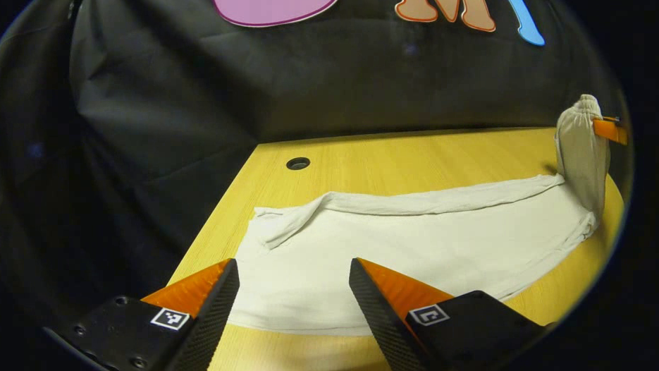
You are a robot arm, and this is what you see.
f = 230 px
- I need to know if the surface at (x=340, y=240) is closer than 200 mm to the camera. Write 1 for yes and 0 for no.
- 0
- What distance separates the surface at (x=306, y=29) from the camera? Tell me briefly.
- It's about 329 mm away.
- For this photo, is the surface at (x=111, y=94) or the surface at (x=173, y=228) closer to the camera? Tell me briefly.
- That's the surface at (x=111, y=94).
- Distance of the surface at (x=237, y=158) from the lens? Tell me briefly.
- I'd say 544 mm.
